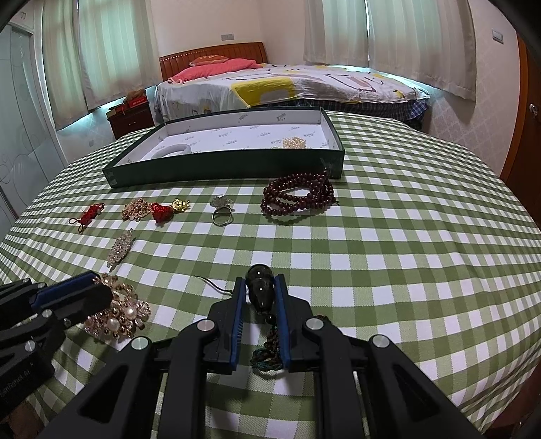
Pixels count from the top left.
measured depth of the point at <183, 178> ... 248 mm
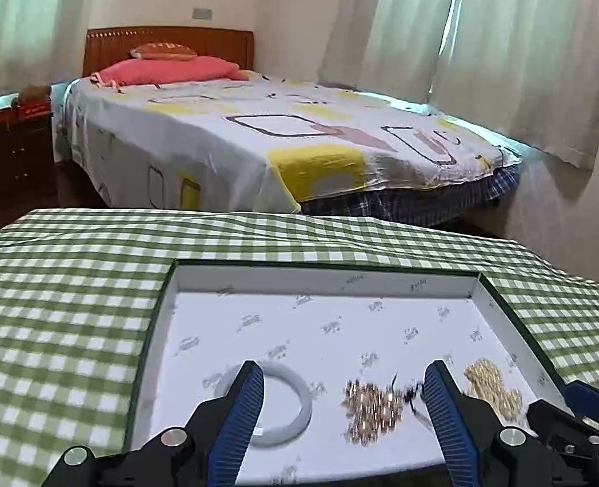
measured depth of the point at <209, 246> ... 401 mm
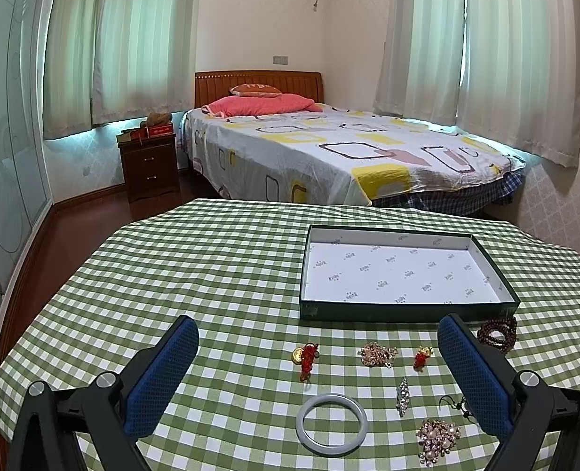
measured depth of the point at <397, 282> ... 426 mm
